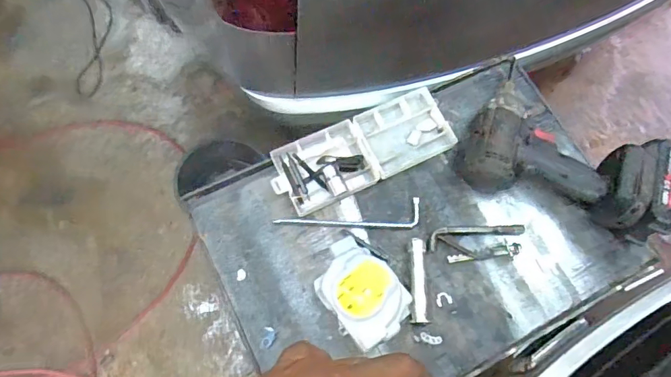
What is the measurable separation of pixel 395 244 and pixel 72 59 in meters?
1.62

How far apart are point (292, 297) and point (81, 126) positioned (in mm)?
1301

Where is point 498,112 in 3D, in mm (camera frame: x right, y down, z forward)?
(191, -88, 533)

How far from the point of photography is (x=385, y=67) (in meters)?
1.25

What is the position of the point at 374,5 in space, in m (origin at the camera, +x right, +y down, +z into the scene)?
(0.101, -0.477, 1.193)

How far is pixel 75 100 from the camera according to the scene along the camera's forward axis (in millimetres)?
1573

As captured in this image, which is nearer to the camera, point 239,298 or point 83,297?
point 239,298

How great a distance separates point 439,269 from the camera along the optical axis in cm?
52.9

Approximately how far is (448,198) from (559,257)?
14.5cm

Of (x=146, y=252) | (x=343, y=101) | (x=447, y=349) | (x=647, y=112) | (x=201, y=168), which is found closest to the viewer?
(x=447, y=349)

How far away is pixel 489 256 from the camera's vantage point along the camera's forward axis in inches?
20.60

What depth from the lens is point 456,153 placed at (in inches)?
22.57

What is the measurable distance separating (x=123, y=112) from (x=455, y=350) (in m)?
1.41

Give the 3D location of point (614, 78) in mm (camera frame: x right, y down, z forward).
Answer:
(956, -378, 1570)

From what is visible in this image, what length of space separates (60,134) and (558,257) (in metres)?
1.52

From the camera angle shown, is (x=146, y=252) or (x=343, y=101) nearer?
(x=343, y=101)

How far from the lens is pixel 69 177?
1.45 metres

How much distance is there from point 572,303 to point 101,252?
50.68 inches

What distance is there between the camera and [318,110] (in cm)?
110.3

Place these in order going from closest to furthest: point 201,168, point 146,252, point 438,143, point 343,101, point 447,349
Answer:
point 447,349 → point 438,143 → point 343,101 → point 201,168 → point 146,252

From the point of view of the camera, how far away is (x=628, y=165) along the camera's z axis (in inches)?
19.73

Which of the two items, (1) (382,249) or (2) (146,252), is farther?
(2) (146,252)

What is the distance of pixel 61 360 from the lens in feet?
4.01
